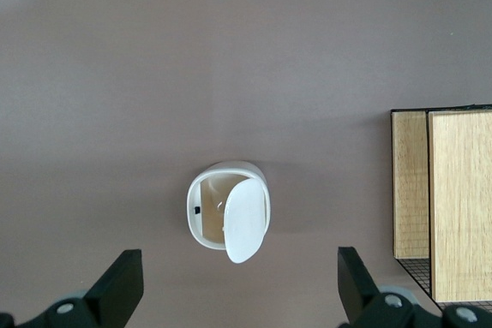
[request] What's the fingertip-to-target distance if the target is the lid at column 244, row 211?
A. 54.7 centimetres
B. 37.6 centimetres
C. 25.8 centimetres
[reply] B
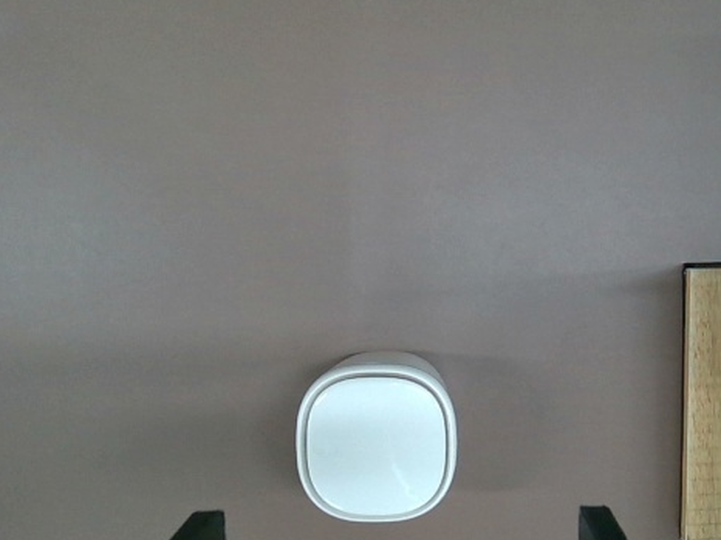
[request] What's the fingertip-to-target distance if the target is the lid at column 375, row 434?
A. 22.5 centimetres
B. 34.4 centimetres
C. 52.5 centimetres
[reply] B
